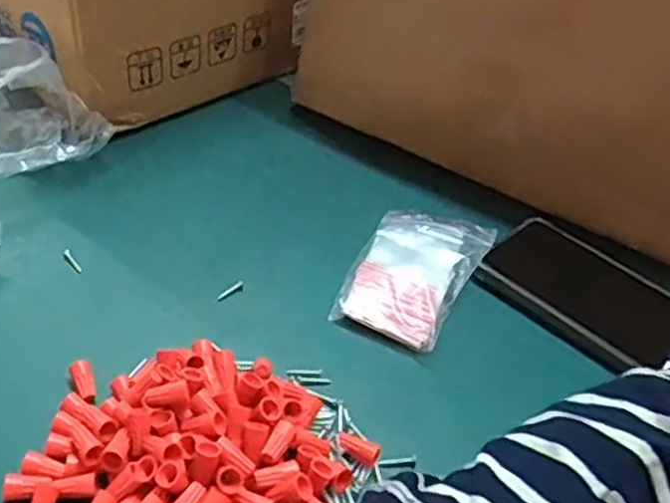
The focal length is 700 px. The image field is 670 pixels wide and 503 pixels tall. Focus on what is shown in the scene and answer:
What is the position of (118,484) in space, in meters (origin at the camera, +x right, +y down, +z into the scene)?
(-0.103, 0.111, 0.326)

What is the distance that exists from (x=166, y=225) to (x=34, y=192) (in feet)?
0.339

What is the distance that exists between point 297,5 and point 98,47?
7.77 inches

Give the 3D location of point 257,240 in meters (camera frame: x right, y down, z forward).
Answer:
(-0.056, -0.008, 0.493)

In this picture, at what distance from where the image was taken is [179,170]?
0.541 metres

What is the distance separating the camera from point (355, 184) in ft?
1.781

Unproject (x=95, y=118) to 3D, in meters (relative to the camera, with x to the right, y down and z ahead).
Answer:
(-0.184, -0.102, 0.512)

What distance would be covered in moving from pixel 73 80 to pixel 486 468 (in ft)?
1.355

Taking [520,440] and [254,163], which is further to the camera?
[254,163]

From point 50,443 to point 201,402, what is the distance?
3.12 inches

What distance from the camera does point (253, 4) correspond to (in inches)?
22.89

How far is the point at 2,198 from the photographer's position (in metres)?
0.471

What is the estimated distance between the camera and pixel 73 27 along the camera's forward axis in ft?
1.599

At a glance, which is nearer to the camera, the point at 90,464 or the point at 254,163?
the point at 90,464

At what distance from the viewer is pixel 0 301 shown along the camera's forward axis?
16.38 inches

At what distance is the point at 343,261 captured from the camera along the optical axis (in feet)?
1.576

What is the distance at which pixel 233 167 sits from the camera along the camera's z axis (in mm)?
556

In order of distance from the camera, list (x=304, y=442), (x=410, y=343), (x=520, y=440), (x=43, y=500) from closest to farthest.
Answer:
(x=520, y=440), (x=43, y=500), (x=304, y=442), (x=410, y=343)

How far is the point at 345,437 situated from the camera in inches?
14.58

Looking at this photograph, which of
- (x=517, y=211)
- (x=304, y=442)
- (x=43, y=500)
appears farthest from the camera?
(x=517, y=211)

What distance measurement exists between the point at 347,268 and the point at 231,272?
0.078 metres

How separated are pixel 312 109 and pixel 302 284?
0.205 meters

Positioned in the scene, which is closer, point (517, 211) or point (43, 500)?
point (43, 500)
